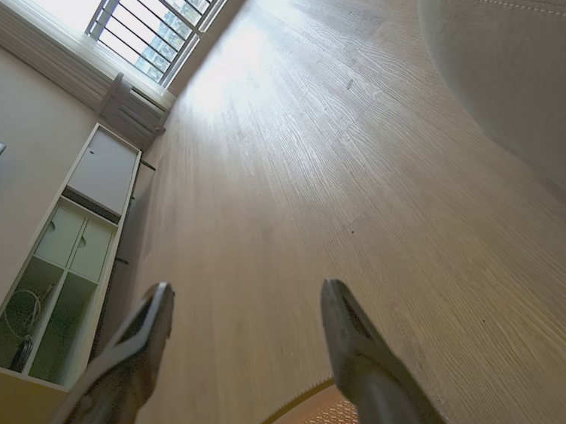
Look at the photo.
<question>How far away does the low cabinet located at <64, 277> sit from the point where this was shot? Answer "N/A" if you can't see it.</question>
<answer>145 centimetres</answer>
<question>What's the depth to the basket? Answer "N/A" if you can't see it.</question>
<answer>46 centimetres</answer>
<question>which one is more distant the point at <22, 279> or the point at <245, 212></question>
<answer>The point at <22, 279></answer>
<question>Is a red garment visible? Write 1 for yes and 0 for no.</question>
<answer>0</answer>
